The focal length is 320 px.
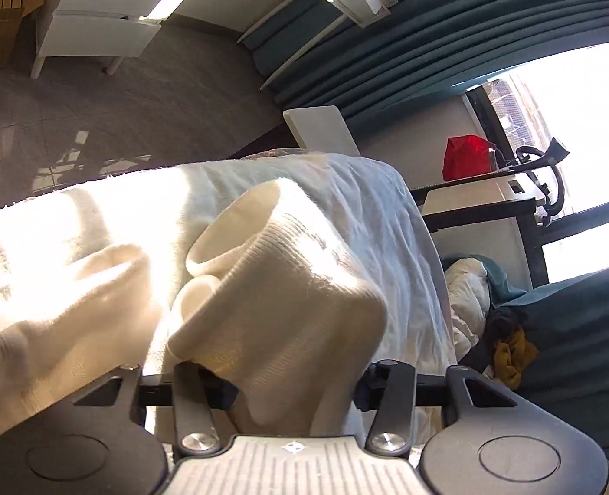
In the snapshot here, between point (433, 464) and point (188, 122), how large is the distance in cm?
129.1

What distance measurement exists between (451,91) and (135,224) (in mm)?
1492

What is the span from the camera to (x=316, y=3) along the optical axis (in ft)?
4.423

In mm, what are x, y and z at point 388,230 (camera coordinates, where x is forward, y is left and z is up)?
(412, -109, 23)

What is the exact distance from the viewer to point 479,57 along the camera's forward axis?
3.626 feet

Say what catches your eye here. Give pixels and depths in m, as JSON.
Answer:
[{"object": "white cabinet", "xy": [96, 24], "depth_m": 0.590}, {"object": "red bag", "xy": [466, 156], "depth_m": 1.158}]

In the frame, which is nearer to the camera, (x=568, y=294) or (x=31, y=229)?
(x=31, y=229)

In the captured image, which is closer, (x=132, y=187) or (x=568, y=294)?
(x=132, y=187)

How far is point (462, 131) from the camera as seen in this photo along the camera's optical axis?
1.323m

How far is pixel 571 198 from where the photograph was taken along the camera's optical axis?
48.57 inches

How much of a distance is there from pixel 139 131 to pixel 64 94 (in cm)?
30.6

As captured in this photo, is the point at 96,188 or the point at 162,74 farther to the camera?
the point at 162,74

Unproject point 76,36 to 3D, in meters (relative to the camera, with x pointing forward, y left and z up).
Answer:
(0.587, 0.617, 0.600)

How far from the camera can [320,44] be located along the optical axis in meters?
1.423

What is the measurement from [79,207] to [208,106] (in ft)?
4.221

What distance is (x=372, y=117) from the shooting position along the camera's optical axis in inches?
56.10

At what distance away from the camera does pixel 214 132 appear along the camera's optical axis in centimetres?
122.9

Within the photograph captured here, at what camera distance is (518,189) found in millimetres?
760
